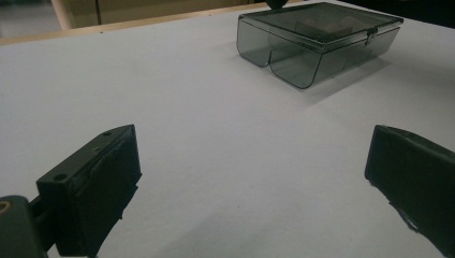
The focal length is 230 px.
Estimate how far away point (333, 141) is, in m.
0.19
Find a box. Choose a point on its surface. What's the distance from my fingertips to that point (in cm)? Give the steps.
Where the fingertips would meet: pixel (248, 142), depth ≈ 11.2 cm
Box: pixel (317, 43), depth ≈ 21.9 cm
Forward = object depth − fingertip depth = 21.9 − 11.2 = 10.7 cm
Right of the fingertips ≈ 7.5 cm
Down from the fingertips ≈ -8.7 cm
Straight-line distance = √(forward² + right² + down²) = √(10.7² + 7.5² + (-8.7)²) = 15.7 cm
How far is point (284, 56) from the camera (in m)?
0.25
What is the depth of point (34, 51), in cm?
29.7
